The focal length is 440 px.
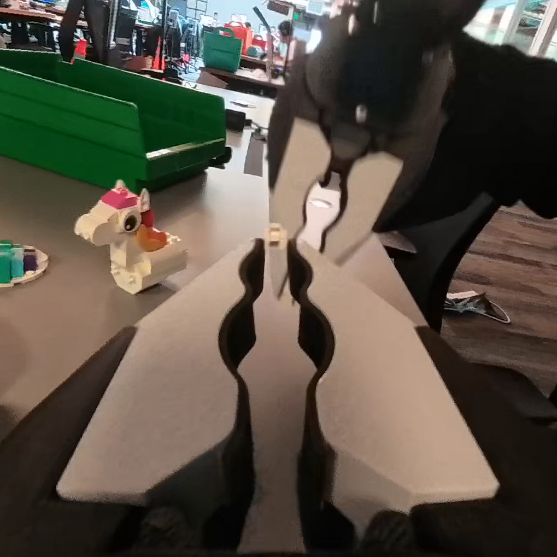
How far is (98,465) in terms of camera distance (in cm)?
6.7

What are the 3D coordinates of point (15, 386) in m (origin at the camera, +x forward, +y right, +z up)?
(0.232, -0.139, -0.057)

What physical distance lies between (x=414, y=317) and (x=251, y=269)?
0.989 feet

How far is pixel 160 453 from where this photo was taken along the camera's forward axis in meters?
0.07

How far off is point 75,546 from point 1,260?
0.31 m

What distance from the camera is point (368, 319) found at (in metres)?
0.10

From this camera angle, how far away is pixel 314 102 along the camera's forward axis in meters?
0.24

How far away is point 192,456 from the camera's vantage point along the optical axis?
0.222ft

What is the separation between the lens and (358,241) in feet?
0.83

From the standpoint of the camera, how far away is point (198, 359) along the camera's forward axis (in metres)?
0.09

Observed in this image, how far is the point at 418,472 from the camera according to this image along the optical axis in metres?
0.07

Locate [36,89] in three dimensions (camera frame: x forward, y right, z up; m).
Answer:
(0.469, -0.253, 0.198)

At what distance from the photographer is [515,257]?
3.19 meters

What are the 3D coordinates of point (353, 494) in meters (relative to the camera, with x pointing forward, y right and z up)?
(0.069, 0.012, -0.035)
